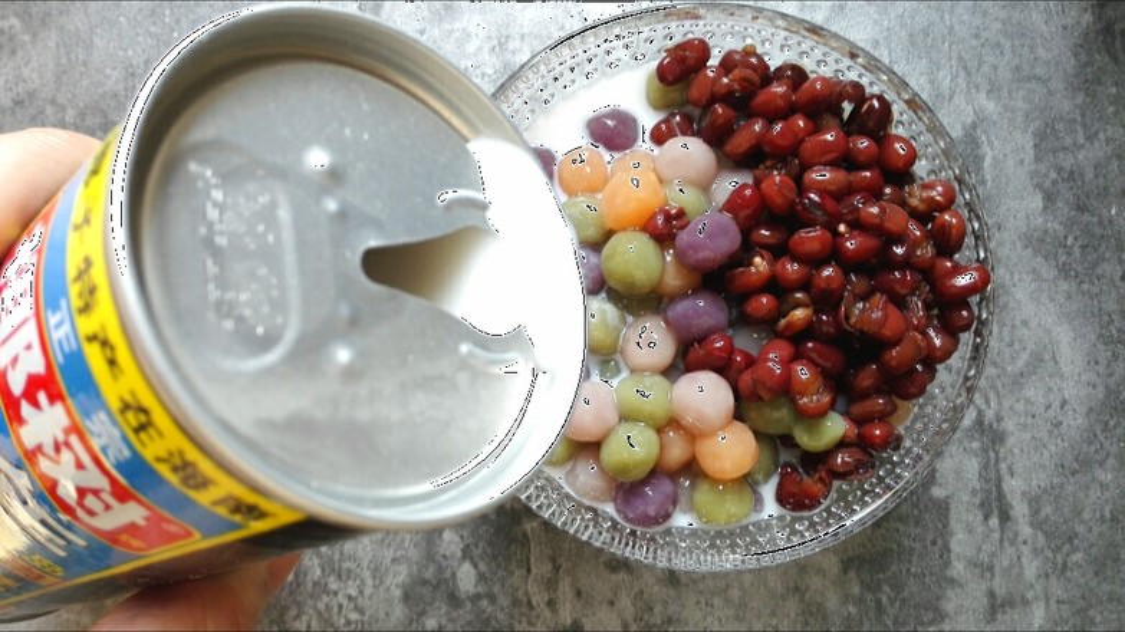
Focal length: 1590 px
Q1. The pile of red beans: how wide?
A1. 0.072 m

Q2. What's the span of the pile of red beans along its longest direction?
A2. 0.115 m

